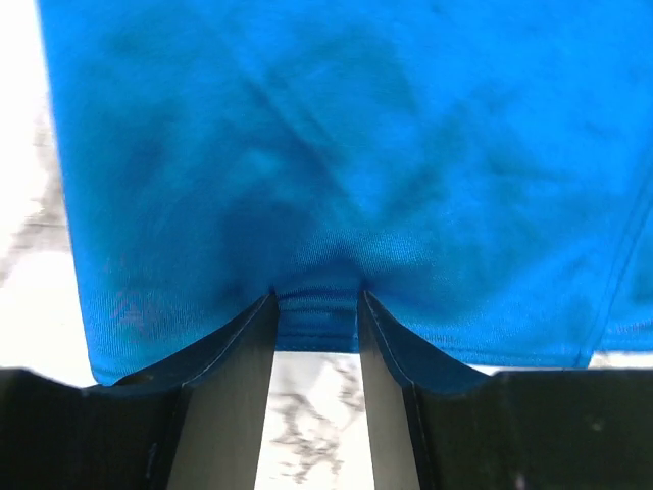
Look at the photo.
### The cloth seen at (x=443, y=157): left or right of the hand?
right

### What advance is still needed to bring the fingertips level with the cloth? I need it in millimetres.
32

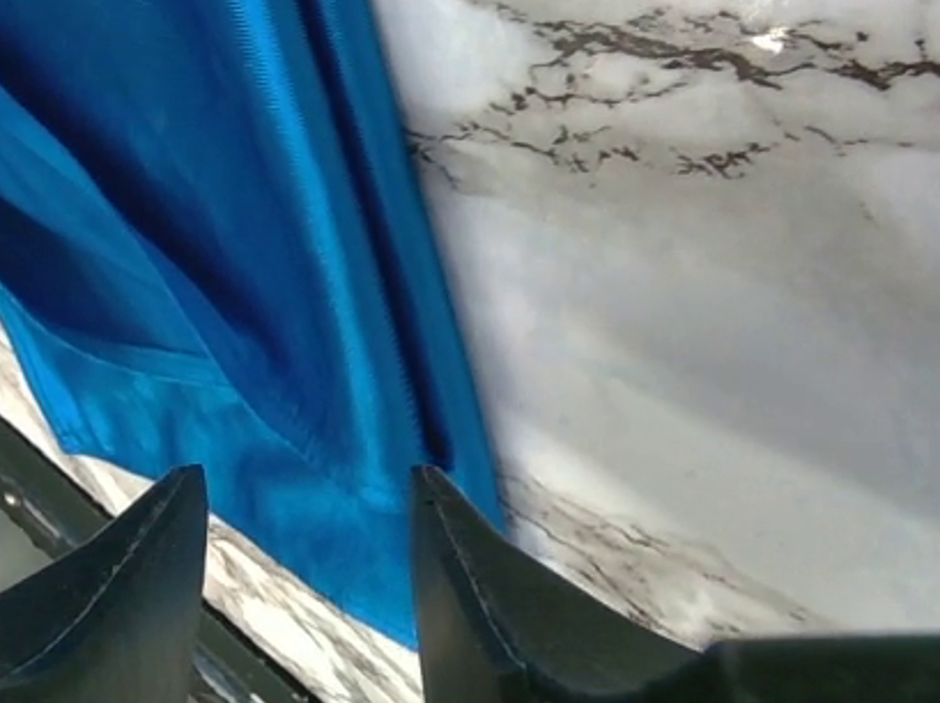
### The cloth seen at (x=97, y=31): left or right of the hand?
left

### What advance is still needed to bring the fingertips level with the cloth? I need it in millimetres.
105

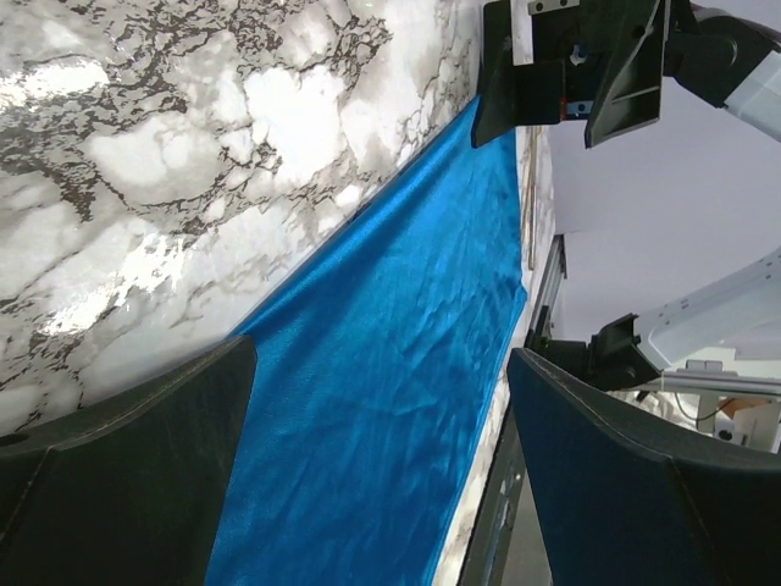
### What advance is still needed to bring the fingertips level with the cloth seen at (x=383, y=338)? I need it in millimetres.
60

